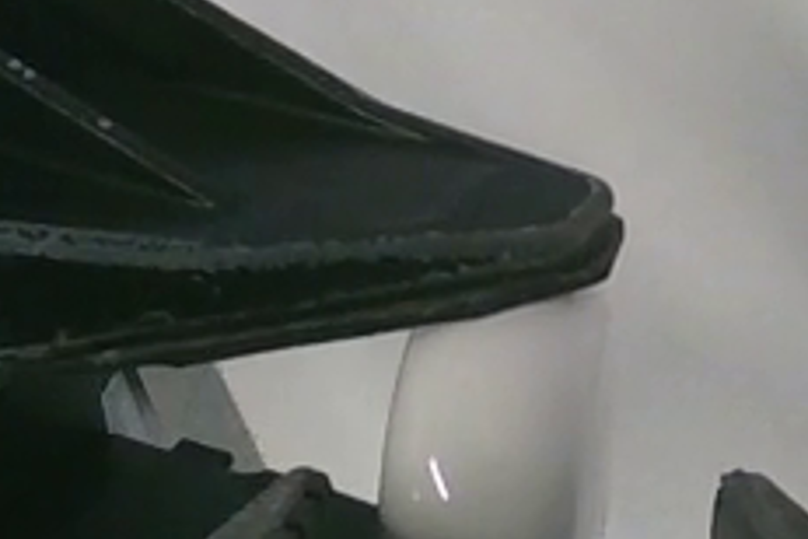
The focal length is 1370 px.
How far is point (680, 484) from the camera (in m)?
0.328
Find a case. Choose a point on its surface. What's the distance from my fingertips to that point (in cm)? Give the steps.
Where the fingertips would meet: pixel (527, 493), depth ≈ 14.9 cm
Case: pixel (494, 481), depth ≈ 13.2 cm
Ahead = object depth - fingertip depth = 13.2 - 14.9 = -1.7 cm
Right of the fingertips ≈ -0.3 cm
Down from the fingertips ≈ -0.3 cm
Straight-line distance = √(ahead² + right² + down²) = √((-1.7)² + (-0.3)² + (-0.3)²) = 1.8 cm
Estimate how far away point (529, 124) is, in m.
0.372
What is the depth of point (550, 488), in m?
0.134
